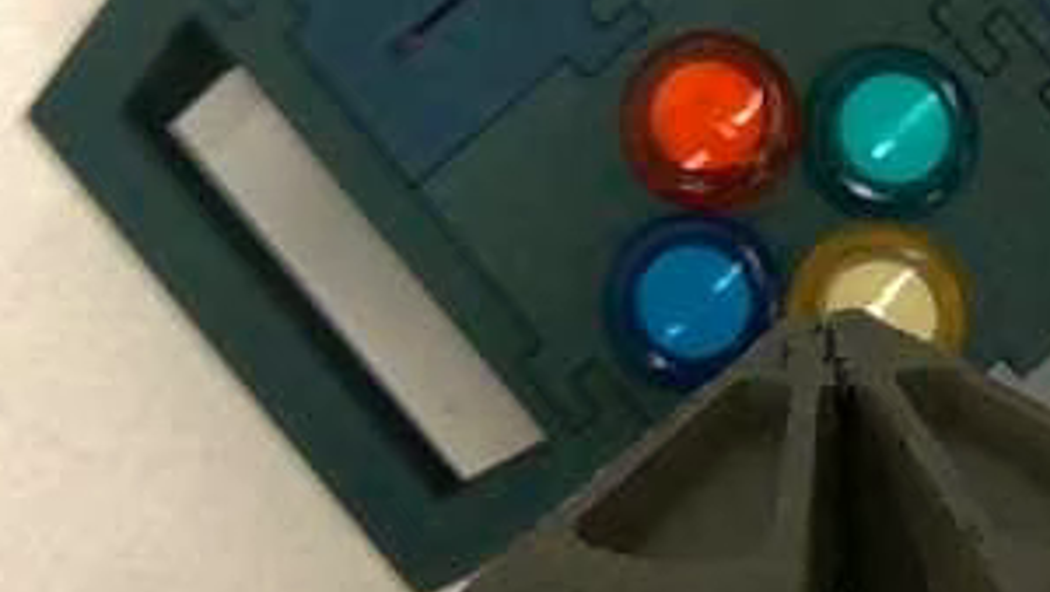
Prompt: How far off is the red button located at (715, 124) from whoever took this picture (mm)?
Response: 275 millimetres.

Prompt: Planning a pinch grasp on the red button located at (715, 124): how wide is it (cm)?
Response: 3.1 centimetres.

